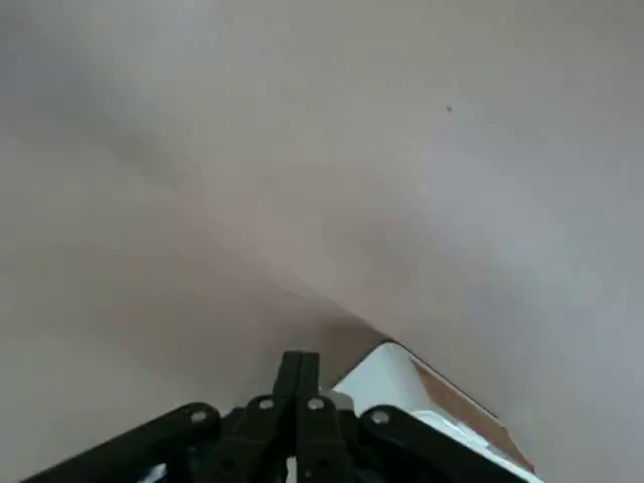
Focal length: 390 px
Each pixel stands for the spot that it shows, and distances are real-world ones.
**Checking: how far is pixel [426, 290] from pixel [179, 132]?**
~258 mm.

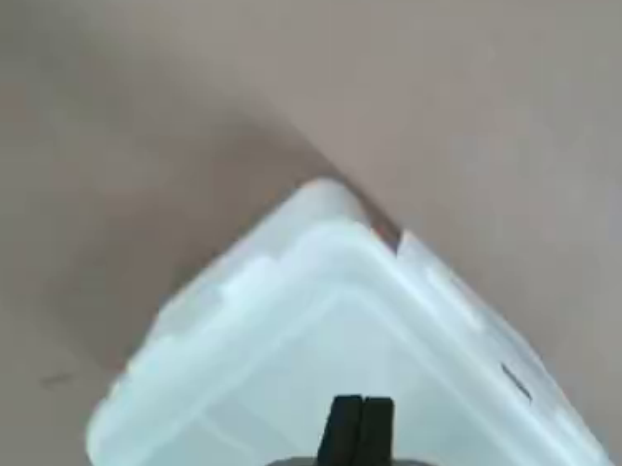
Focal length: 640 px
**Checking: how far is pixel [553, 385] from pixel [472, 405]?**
~172 mm.

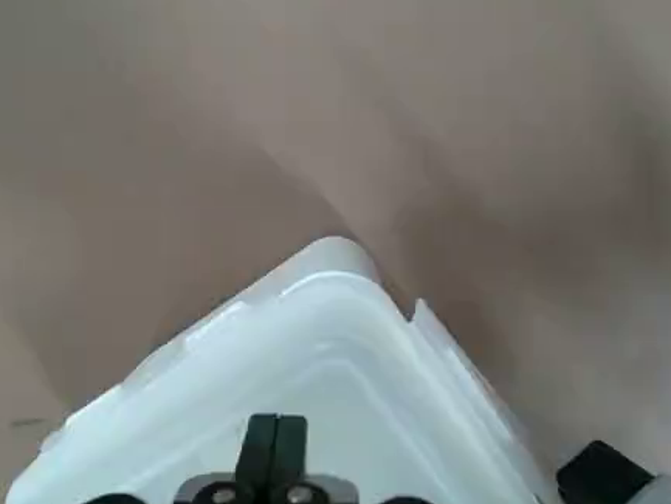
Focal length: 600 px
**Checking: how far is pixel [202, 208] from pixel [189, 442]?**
~141 mm.

